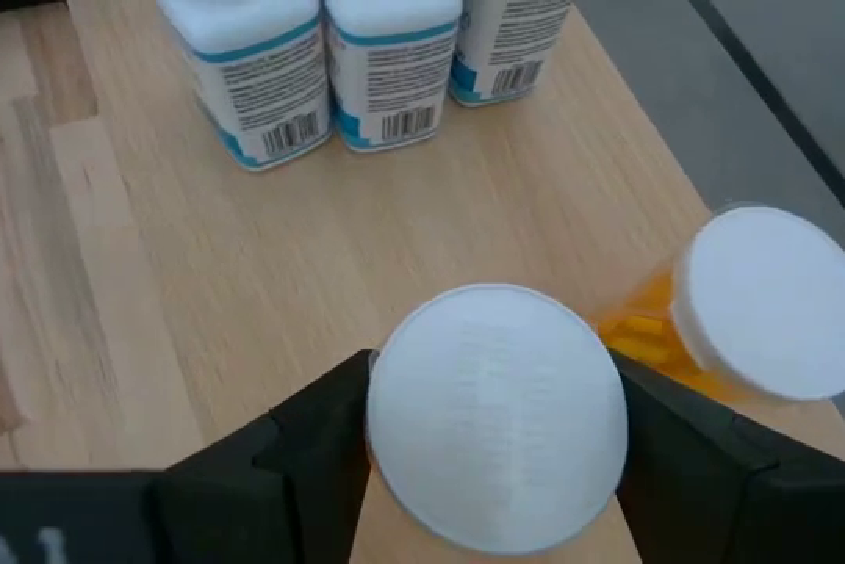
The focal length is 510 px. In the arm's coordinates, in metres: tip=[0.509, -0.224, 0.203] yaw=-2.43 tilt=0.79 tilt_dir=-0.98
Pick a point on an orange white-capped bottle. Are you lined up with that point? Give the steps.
Orange white-capped bottle: pixel (498, 417)
Spot straight below the gripper: (490, 373)
Offset right in the picture ≈ -0.003 m
Offset up in the picture ≈ -0.013 m
Picture right, in the arm's axes = (cos(yaw), sin(yaw)) = (cos(-2.43), sin(-2.43)) = (-0.757, -0.653)
Picture up, in the arm's axes = (-sin(yaw), cos(yaw)) = (0.653, -0.757)
Move = offset right × picture right + offset up × picture up = -0.003 × (-0.757, -0.653) + (-0.013) × (0.653, -0.757) = (-0.006, 0.012) m
Goal = tip + move = (0.509, -0.224) + (-0.006, 0.012) = (0.503, -0.212) m
Length of the move = √((-0.006)² + 0.012²) = 0.013 m
Lined up (within 0.02 m)? 0.013 < 0.02, so yes
